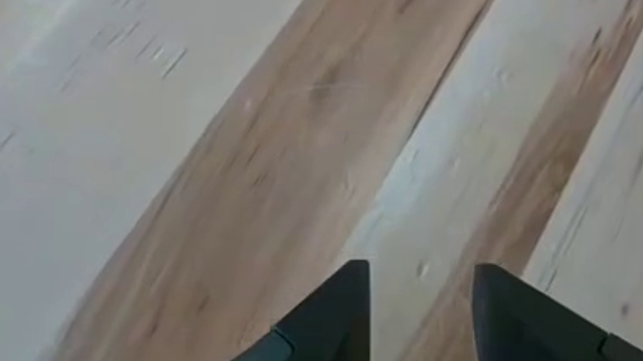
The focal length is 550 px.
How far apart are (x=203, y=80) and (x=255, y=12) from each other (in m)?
0.023

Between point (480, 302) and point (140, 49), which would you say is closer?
point (480, 302)

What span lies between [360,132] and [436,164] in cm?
2.2

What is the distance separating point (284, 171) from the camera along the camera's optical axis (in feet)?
0.456

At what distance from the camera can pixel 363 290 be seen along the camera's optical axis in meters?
0.090

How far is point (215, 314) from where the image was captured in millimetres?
130

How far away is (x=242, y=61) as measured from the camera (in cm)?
14.4

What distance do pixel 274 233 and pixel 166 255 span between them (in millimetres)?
25

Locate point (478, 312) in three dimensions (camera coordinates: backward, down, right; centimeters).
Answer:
(-9.7, 2.4, 2.9)

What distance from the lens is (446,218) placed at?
140mm

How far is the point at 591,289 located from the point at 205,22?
0.408 feet

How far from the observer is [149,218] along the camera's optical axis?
0.437 feet

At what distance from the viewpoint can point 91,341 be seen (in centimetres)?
12.6

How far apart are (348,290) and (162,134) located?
0.235ft

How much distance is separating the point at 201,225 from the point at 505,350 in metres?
0.078

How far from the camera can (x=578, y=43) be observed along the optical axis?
0.514 ft

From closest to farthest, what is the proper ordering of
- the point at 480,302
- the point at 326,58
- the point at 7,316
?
1. the point at 480,302
2. the point at 7,316
3. the point at 326,58

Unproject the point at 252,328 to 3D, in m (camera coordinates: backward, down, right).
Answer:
(-0.130, 0.035, -0.016)

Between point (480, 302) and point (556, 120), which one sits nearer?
point (480, 302)

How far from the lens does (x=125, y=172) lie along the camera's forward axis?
0.442ft

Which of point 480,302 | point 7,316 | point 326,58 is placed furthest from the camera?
point 326,58

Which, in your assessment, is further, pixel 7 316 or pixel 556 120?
pixel 556 120

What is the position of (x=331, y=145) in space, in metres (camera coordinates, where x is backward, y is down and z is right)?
(-0.142, -0.009, 0.003)
